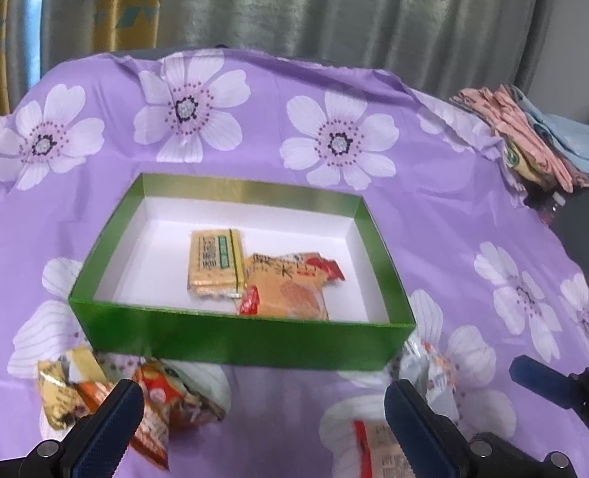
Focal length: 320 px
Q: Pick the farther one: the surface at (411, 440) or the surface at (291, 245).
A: surface at (291, 245)
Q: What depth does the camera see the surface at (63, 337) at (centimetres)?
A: 21.7
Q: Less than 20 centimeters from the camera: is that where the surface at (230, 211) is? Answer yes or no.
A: No
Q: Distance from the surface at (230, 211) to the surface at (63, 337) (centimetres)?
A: 23.7
